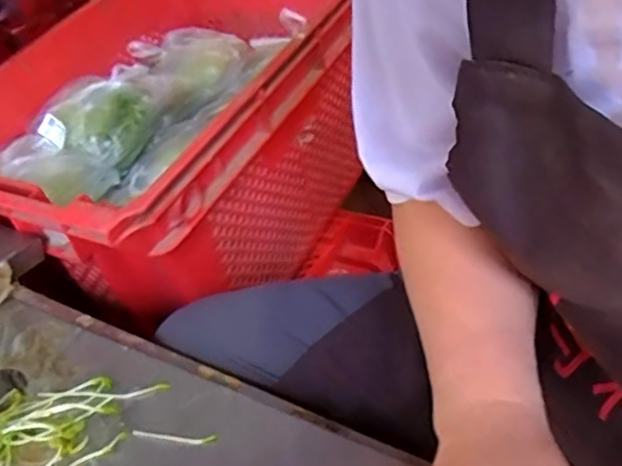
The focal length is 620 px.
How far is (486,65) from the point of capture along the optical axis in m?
0.218

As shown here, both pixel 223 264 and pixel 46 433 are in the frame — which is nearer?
pixel 46 433

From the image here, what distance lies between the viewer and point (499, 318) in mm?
304

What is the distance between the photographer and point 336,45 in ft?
2.647

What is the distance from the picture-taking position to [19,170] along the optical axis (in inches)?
28.71

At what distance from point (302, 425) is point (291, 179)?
45.3 cm

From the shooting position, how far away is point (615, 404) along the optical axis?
0.300 metres

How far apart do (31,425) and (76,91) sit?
542 mm

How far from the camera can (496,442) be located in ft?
0.833

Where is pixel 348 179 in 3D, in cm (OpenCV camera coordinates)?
(5.7, -8.4, 98.5)

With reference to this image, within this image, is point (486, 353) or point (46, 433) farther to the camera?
point (46, 433)

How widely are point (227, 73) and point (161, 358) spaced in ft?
1.956

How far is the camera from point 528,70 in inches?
8.30

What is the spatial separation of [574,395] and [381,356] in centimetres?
16.1

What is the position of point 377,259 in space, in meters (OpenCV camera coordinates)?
(0.098, 0.040, 0.939)

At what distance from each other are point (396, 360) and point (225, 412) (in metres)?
0.129

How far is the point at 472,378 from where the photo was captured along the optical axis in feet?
0.934

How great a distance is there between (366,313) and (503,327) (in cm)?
19.8

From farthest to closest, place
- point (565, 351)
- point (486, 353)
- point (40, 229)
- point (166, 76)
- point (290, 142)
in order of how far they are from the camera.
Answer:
1. point (166, 76)
2. point (290, 142)
3. point (40, 229)
4. point (565, 351)
5. point (486, 353)

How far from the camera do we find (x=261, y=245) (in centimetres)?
78.4

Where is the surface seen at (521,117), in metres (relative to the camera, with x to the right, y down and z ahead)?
(0.073, -0.040, 0.223)

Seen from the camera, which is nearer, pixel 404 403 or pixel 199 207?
pixel 404 403

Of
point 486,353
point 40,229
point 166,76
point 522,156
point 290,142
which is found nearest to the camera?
point 522,156
